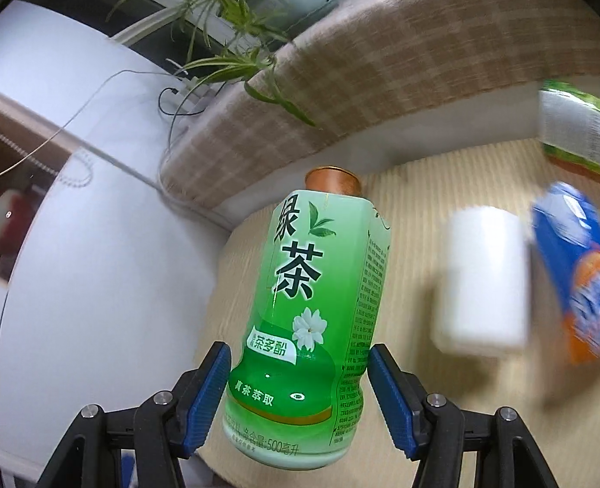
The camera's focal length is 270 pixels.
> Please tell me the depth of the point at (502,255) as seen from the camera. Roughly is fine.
13 cm, roughly.
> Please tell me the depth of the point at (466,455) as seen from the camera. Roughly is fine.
12 cm, roughly.
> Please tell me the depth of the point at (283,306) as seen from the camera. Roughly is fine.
9 cm, roughly.
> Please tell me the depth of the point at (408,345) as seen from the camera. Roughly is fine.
21 cm, roughly.
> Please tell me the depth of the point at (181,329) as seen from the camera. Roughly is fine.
48 cm, roughly.
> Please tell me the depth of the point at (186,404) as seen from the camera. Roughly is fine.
6 cm, roughly.
